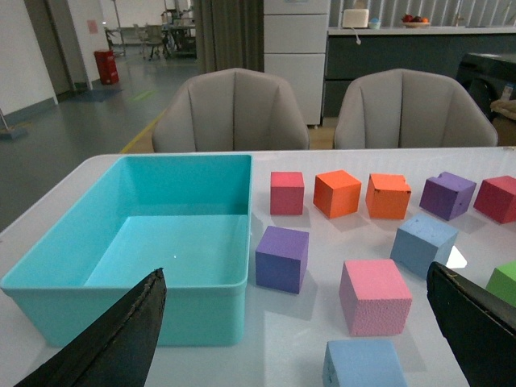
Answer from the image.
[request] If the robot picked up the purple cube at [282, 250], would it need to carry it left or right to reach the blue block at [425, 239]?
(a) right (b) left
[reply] a
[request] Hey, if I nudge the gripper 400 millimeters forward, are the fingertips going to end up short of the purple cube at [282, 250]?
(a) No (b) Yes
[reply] a
